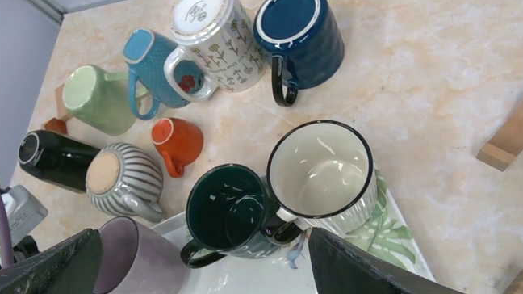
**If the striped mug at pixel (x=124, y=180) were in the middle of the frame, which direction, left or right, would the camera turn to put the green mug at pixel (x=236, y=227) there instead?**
right

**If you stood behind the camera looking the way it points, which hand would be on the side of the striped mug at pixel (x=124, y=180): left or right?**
left

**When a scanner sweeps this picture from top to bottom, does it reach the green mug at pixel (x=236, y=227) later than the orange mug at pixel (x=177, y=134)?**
yes

